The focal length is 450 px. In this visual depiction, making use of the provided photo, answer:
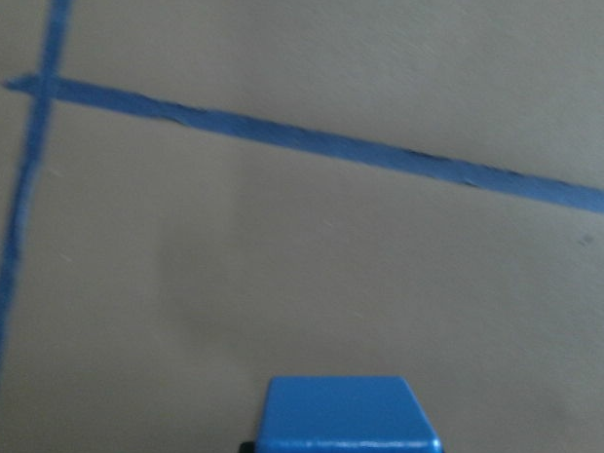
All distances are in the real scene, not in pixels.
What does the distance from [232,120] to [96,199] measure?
6.9 centimetres

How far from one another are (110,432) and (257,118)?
15.2 cm

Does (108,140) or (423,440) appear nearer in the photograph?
(423,440)

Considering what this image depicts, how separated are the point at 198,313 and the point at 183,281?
0.61 inches

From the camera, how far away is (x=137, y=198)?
0.197 metres

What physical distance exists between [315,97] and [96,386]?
0.158m

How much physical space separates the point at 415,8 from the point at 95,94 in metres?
0.145

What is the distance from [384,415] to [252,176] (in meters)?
0.111

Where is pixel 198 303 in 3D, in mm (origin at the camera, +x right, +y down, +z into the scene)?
(-45, 34, 196)

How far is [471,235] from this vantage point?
195 millimetres

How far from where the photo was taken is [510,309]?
0.639 ft

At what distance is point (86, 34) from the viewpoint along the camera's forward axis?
197 millimetres

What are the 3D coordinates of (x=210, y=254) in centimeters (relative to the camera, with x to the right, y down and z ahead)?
(-4.0, 1.2, 19.6)

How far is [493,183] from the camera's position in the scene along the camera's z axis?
7.68 inches

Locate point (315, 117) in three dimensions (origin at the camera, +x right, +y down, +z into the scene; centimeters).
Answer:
(0.6, -4.8, 19.7)

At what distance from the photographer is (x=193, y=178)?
0.197m

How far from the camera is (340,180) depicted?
0.644 feet

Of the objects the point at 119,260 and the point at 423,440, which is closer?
the point at 423,440

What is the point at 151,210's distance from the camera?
19.7 cm

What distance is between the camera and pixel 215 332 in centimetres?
19.6
